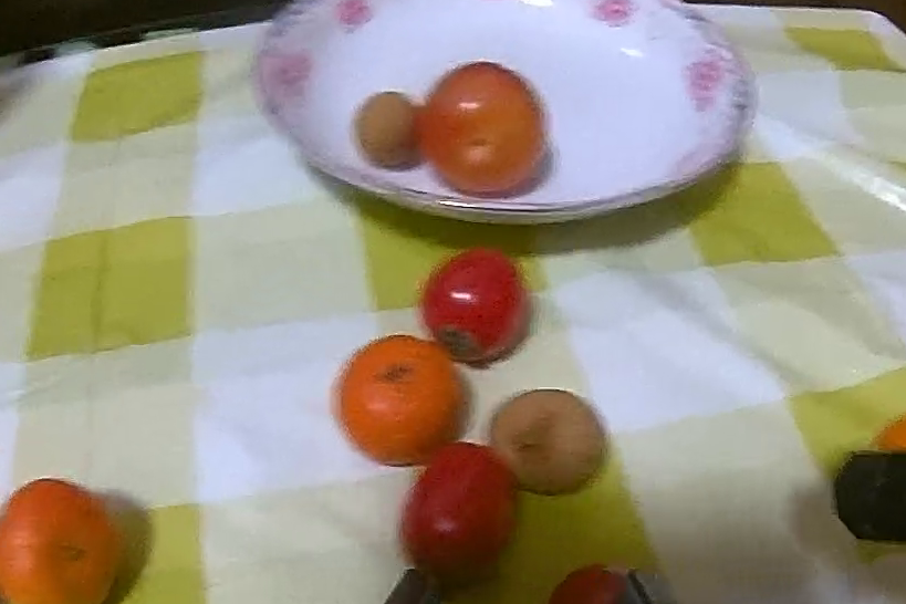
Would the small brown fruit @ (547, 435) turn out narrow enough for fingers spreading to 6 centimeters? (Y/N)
Y

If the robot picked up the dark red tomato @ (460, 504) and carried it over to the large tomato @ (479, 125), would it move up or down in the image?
up

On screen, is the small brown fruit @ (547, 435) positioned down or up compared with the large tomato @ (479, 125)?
down

